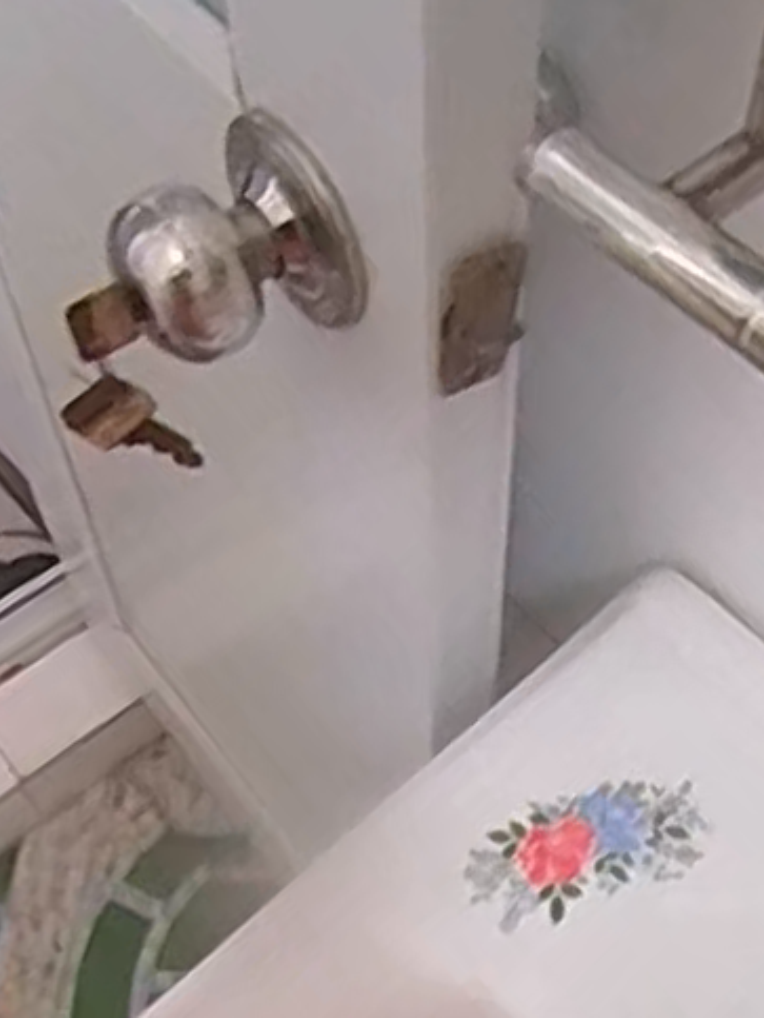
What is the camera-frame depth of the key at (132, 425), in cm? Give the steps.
Edges: (81, 392), (200, 467)
True size across the view ≈ 4.7 cm
Size in pixels = sqrt((200 - 81)^2 + (467 - 392)^2) = 141 px
Focal length ≈ 1360 px
Depth = focal length * true size / size in pixels = 1360 * 4.7 / 141 = 45.3 cm
